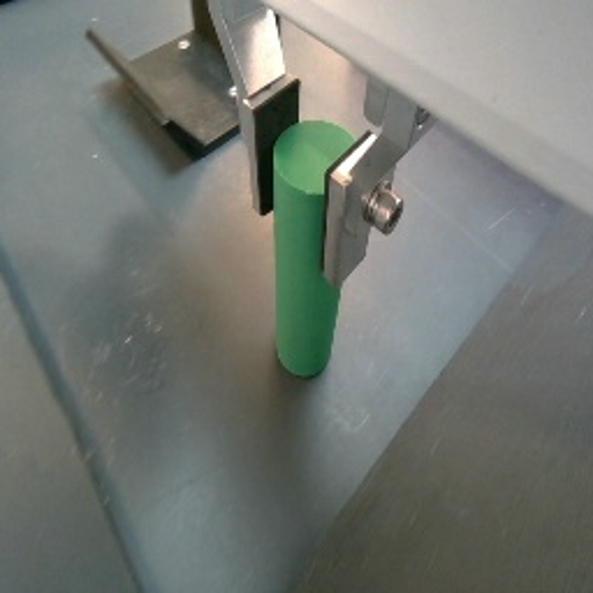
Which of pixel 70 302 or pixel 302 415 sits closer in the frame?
pixel 302 415

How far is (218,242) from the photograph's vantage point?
0.243 metres

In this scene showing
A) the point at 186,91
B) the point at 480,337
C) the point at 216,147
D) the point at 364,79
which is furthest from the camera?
the point at 364,79

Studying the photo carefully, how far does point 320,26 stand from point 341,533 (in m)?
0.145

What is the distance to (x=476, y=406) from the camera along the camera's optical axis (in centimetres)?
16.5

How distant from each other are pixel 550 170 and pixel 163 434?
0.592 ft

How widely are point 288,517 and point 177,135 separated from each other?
0.762 feet

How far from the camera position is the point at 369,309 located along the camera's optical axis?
0.224 m

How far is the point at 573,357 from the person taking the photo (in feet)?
0.506

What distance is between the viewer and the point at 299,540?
0.167 meters

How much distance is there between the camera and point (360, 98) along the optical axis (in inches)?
12.63

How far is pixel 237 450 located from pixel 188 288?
0.084 m

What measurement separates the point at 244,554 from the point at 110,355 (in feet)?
0.363

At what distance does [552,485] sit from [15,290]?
0.282 metres

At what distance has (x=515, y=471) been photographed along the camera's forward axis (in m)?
0.131

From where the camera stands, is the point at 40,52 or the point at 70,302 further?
the point at 40,52

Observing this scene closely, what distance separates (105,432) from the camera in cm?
18.5

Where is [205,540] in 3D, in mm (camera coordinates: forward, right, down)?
(165, -39, 85)

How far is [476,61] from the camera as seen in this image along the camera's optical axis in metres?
0.062

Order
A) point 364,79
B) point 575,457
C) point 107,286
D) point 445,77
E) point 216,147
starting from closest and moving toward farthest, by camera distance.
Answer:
point 445,77, point 575,457, point 107,286, point 216,147, point 364,79

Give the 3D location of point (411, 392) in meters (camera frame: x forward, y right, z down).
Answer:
(0.200, 0.067, 0.040)

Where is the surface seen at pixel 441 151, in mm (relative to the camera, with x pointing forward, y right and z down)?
(293, 123, -88)

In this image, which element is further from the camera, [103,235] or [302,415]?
[103,235]
